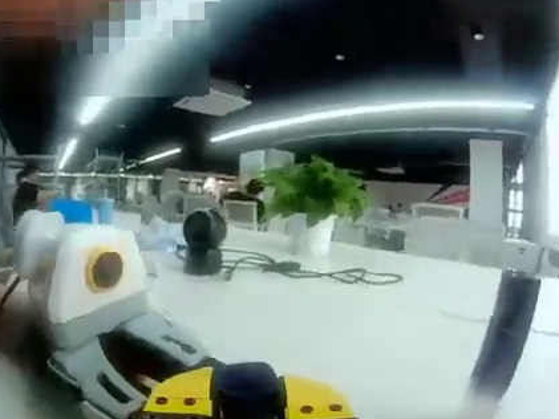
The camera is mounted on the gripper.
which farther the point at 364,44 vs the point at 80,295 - The point at 364,44.
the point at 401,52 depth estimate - 2.5 metres.
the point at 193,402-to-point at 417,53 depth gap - 2.4 metres.
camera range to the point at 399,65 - 2.8 metres.
